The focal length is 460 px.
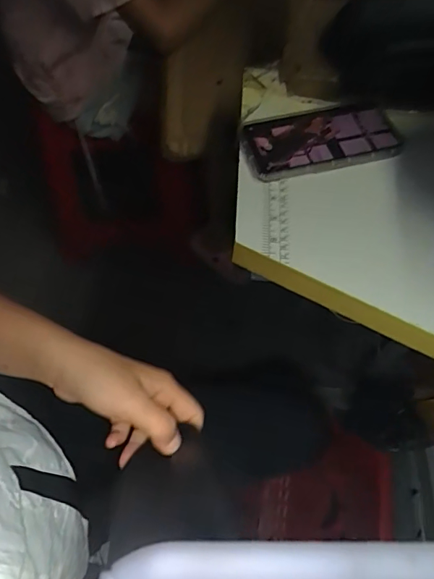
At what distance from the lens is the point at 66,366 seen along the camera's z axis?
0.33m

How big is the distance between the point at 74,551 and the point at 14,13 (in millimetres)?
805

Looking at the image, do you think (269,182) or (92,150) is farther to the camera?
(92,150)

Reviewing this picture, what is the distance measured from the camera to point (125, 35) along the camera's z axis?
0.82m

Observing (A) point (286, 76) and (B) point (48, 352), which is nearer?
(B) point (48, 352)

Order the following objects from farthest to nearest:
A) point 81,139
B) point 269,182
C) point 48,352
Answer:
point 81,139, point 269,182, point 48,352

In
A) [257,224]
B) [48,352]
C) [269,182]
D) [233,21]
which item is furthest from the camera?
[233,21]

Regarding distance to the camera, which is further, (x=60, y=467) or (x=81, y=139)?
(x=81, y=139)

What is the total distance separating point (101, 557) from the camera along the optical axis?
1.709 ft

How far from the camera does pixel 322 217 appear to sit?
21.50 inches

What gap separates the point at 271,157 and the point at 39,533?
1.325ft

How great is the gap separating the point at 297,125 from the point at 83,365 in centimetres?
35.3

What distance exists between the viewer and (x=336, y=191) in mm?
515

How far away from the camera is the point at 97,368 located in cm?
32.2

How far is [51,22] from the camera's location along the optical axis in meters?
0.72

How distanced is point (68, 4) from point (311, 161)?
448mm

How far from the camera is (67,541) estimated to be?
15.19 inches

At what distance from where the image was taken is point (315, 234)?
22.25 inches

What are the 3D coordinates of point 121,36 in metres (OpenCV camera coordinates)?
(-0.171, -0.451, 0.821)

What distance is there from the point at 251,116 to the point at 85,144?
483mm

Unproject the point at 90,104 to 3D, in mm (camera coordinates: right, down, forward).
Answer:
(-232, -339, 846)

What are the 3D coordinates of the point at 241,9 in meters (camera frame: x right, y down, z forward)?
(0.041, -0.469, 0.770)

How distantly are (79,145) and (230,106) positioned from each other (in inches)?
15.43
